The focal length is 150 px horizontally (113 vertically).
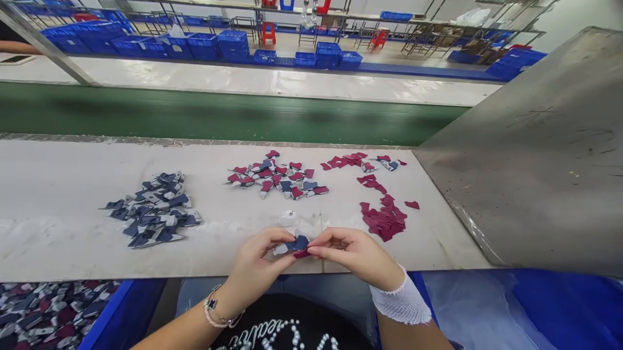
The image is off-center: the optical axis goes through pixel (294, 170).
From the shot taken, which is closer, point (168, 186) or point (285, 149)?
point (168, 186)

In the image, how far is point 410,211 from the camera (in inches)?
14.78

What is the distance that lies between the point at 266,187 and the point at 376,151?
382 mm

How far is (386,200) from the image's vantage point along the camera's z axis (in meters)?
0.39

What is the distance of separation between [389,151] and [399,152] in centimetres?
3.7

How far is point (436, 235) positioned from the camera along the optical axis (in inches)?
13.53

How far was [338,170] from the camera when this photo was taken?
0.44 metres

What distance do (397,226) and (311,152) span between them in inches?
13.00

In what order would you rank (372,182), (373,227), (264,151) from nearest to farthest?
1. (373,227)
2. (372,182)
3. (264,151)

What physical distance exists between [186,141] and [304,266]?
1.779 ft

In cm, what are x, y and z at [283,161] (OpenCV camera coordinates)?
(-3.3, -3.6, 44.0)

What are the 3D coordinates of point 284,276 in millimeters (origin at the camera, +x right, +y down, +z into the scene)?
(-31, 402, 438)

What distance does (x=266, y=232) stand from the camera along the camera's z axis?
0.760 ft

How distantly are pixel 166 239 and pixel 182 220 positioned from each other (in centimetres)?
4.7

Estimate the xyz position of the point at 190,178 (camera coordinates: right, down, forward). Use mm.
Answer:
(-270, 24, 391)

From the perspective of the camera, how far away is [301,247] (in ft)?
0.80

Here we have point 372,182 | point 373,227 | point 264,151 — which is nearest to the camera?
point 373,227

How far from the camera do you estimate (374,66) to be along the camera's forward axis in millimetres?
3150

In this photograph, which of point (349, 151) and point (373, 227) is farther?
point (349, 151)

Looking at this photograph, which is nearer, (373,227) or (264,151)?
(373,227)

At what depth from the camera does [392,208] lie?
0.37 metres

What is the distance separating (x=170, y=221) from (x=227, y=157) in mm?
234

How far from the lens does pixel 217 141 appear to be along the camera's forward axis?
0.48 meters
